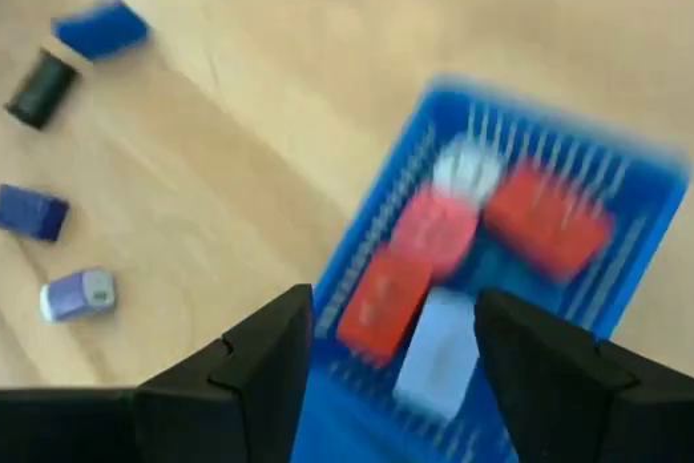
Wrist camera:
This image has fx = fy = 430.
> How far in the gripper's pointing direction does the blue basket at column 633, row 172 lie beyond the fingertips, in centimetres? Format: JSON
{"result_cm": 7.3}
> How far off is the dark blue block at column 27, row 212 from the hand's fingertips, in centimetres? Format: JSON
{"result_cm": 34.3}
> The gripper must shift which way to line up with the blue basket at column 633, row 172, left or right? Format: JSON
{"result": "right"}
